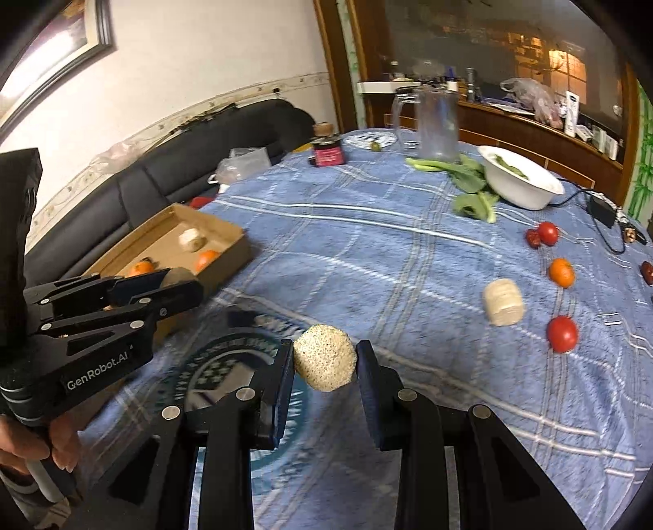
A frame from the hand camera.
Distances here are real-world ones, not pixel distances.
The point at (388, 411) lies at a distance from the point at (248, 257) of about 245 mm.
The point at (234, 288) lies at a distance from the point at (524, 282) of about 288 mm.
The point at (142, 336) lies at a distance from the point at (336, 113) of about 1594 mm.
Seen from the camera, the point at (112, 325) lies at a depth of 87 mm.
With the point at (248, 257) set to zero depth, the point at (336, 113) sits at 998 mm.
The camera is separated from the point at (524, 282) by 173 mm.
